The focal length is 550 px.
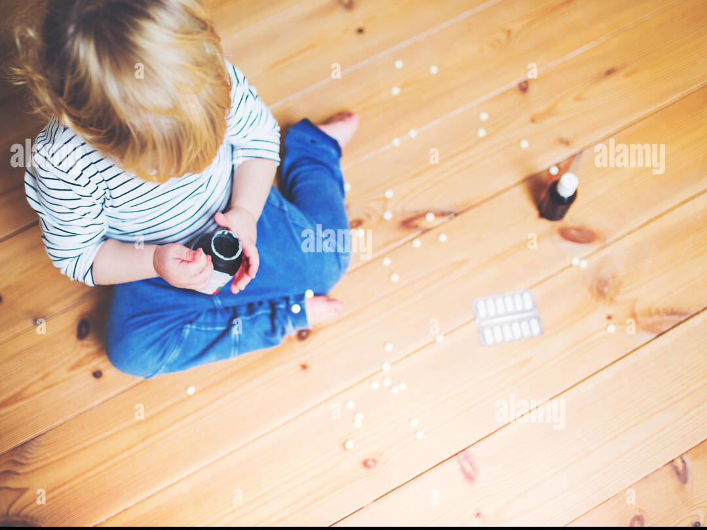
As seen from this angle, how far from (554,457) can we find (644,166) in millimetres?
641

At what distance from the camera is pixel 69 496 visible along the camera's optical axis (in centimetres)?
102

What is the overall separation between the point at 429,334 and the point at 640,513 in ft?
1.65

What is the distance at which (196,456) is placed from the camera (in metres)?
1.04

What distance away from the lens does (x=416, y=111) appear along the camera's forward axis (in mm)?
1216

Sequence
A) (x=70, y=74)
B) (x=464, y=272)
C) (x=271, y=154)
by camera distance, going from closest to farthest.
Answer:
(x=70, y=74), (x=271, y=154), (x=464, y=272)

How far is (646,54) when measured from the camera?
49.5 inches

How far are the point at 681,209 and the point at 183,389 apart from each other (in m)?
1.09

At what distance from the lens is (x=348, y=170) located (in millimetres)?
1184

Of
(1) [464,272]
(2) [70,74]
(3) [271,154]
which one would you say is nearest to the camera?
(2) [70,74]

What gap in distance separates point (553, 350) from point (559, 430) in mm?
152

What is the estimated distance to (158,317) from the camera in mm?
974

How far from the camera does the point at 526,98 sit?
122 cm

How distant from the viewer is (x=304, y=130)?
1.11 meters

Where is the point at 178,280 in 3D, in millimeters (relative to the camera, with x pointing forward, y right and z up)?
(852, -276, -25)

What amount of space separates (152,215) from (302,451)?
0.52m

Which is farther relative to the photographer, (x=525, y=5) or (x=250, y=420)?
(x=525, y=5)

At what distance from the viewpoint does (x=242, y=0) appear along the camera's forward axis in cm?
128

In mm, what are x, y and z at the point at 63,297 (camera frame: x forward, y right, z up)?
(1096, -592, -67)

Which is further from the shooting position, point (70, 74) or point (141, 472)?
point (141, 472)

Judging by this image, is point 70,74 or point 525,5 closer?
point 70,74

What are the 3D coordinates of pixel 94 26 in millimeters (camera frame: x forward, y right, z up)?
(577, -277, 254)

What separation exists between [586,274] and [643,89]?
1.49ft
